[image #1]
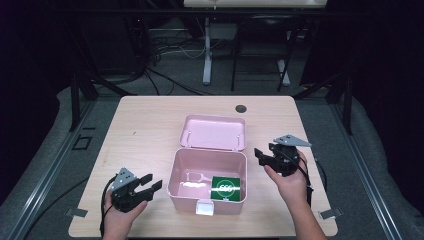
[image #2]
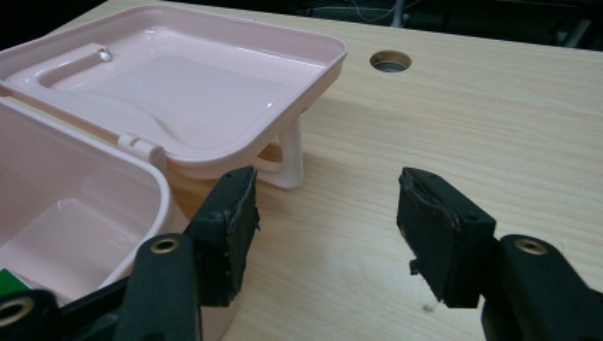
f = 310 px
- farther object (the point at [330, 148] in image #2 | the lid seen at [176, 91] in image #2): point at [330, 148] in image #2
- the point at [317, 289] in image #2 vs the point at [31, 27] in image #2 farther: point at [31, 27] in image #2
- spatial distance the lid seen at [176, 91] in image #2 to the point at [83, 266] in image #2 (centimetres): 15.3
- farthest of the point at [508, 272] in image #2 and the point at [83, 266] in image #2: point at [83, 266] in image #2
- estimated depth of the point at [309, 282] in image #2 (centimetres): 21.8
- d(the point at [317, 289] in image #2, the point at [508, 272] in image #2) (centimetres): 16.8
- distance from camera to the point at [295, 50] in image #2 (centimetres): 24.7
